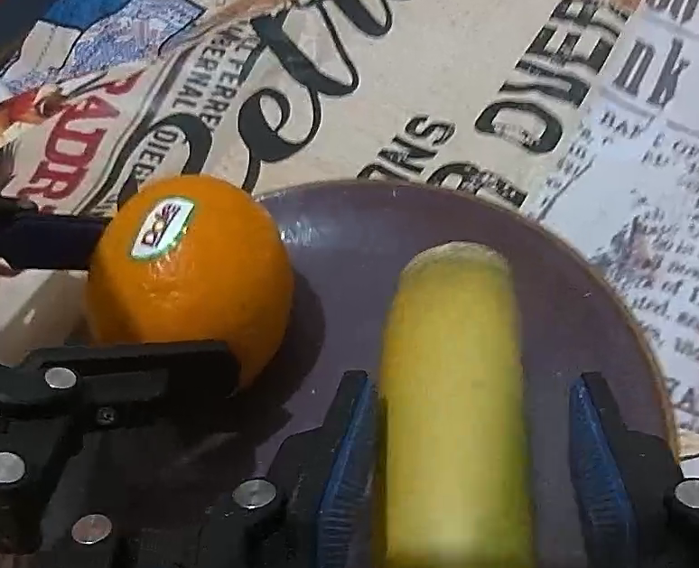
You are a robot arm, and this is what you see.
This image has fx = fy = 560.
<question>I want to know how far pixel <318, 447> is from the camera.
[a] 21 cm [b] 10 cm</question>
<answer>[b]</answer>
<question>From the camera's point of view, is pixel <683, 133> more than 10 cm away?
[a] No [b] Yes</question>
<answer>[b]</answer>
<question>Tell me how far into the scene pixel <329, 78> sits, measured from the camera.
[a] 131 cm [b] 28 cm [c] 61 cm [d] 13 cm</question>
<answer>[b]</answer>
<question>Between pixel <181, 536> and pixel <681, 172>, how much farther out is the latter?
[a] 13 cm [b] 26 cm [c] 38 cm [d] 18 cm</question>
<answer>[a]</answer>
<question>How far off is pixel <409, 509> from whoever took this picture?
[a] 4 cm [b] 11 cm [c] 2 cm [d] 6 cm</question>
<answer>[b]</answer>
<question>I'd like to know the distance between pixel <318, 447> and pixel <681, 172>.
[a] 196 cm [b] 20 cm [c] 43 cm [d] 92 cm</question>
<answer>[b]</answer>
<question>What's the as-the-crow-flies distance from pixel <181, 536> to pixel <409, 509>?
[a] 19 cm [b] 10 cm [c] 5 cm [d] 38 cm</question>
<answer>[c]</answer>
